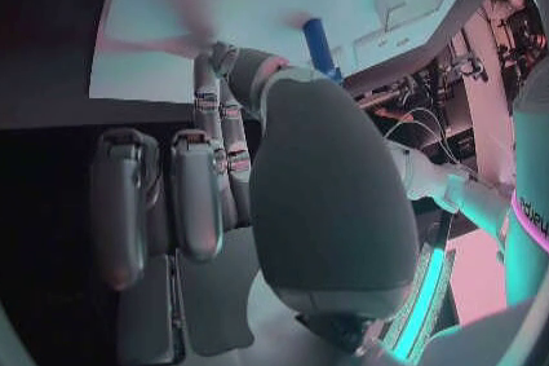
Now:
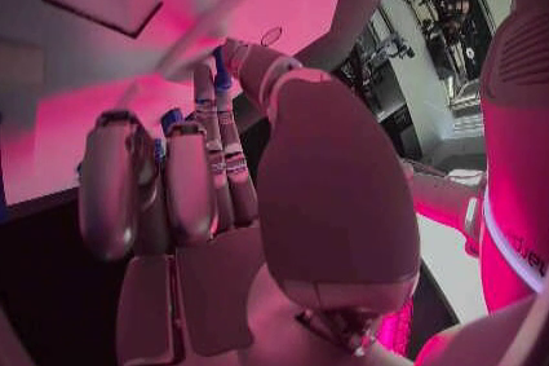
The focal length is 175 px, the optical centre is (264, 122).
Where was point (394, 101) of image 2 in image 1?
[462, 122]
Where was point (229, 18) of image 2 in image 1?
[396, 30]
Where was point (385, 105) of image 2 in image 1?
[453, 123]
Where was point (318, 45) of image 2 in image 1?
[415, 51]
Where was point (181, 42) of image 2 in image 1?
[376, 34]
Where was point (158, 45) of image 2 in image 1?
[368, 32]
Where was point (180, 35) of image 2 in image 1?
[378, 31]
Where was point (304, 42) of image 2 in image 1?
[411, 47]
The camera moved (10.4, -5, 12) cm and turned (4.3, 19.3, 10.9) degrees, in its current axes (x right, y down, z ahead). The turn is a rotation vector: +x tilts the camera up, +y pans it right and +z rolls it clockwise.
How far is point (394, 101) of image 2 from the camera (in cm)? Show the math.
Same point in image 1: (462, 122)
Lens distortion: too large to triangulate
Estimated depth ≈ 132.7 cm
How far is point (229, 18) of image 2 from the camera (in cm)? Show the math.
Same point in image 1: (396, 30)
Lens distortion: too large to triangulate
Estimated depth ≈ 10.2 cm
